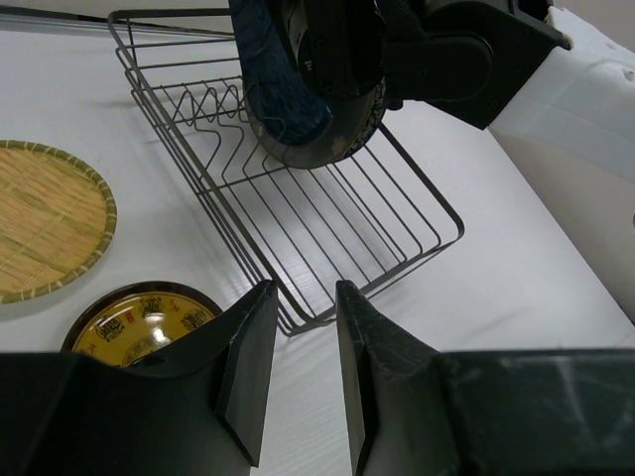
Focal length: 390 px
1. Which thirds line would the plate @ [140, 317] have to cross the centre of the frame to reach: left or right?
Right
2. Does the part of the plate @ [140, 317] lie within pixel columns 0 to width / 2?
Yes
